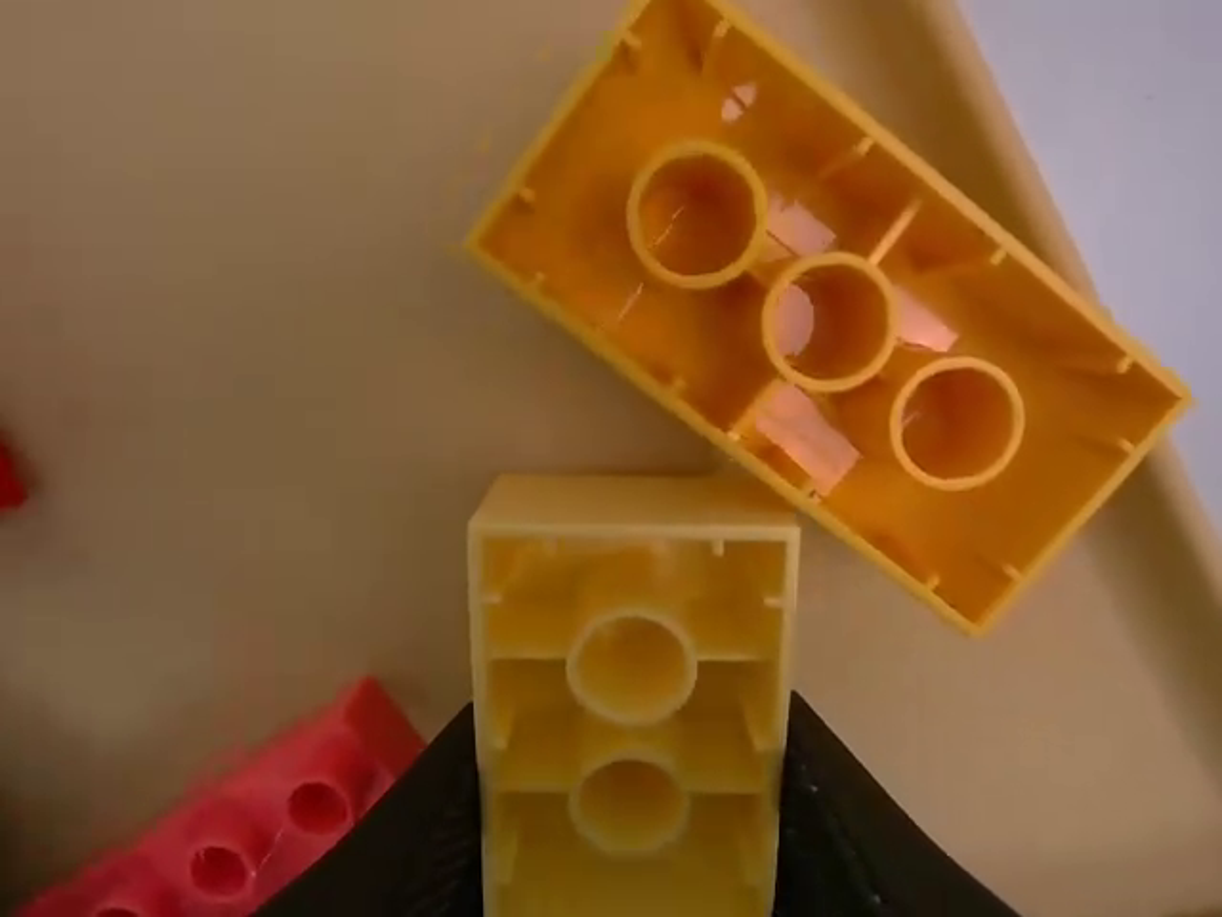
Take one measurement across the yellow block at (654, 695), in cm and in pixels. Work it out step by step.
Actual size: about 3.1 cm
Endpoints: (474, 695), (787, 695)
Size in pixels = 787 - 474 = 313 px
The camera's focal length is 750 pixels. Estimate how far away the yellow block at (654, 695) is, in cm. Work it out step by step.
Distance = focal length * actual size / size in pixels = 750 * 3.1 / 313 = 7.4 cm
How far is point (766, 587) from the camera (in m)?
0.07
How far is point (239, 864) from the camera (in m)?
0.09
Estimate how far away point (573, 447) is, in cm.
9.6
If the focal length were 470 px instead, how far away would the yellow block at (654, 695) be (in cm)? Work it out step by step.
Distance = focal length * actual size / size in pixels = 470 * 3.1 / 313 = 4.7 cm
